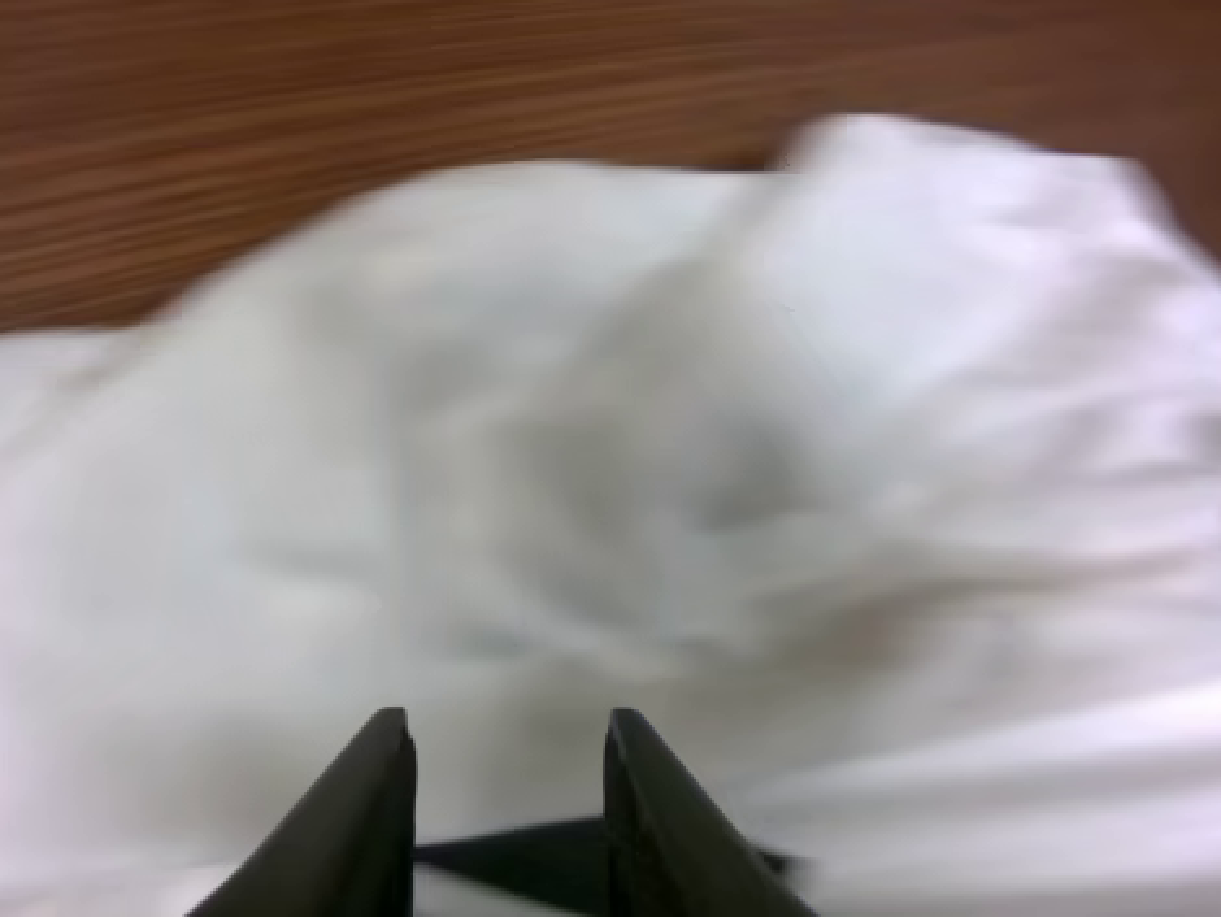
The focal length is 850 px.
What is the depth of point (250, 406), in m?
0.144
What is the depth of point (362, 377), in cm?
15.1
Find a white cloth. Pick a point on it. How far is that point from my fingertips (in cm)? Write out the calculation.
Where the fingertips would meet: pixel (506, 750), depth ≈ 9.5 cm
White cloth: pixel (788, 458), depth ≈ 17.7 cm
Ahead = object depth − fingertip depth = 17.7 − 9.5 = 8.2 cm
Right of the fingertips ≈ 5.8 cm
Down from the fingertips ≈ -3.2 cm
Distance = √(ahead² + right² + down²) = √(8.2² + 5.8² + (-3.2)²) = 10.5 cm
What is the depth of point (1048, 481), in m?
0.198
